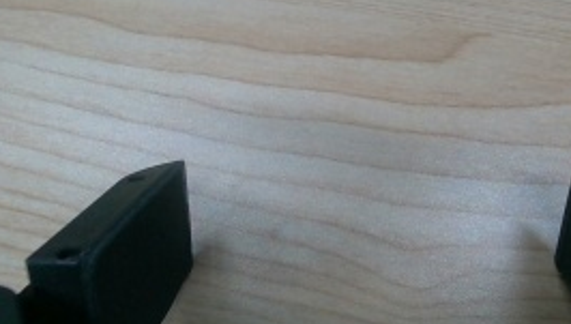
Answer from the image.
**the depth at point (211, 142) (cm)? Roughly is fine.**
about 12 cm

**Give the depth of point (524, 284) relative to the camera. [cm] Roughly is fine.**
about 10 cm

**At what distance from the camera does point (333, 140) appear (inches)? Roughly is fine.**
about 5 in

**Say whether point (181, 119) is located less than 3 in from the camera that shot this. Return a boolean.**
false

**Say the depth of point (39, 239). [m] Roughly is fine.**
about 0.11 m

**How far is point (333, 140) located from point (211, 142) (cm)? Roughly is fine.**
about 3 cm

